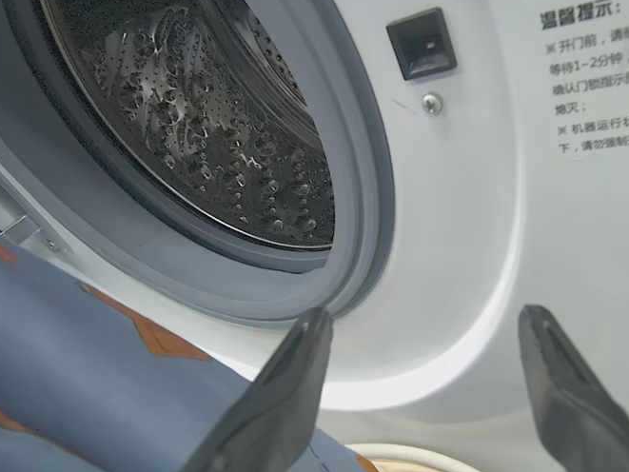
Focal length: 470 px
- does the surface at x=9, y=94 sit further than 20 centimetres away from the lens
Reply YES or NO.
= YES
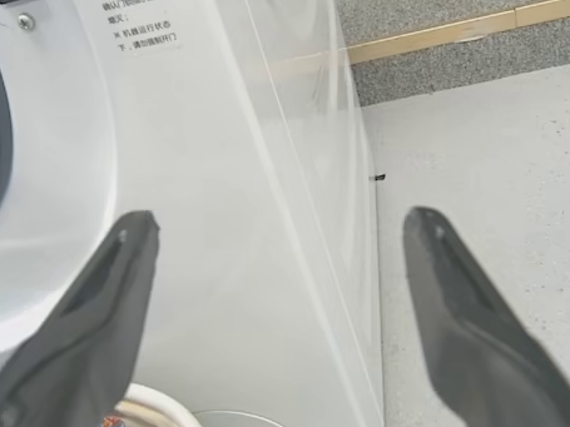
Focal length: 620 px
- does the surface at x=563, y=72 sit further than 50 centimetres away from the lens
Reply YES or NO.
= YES
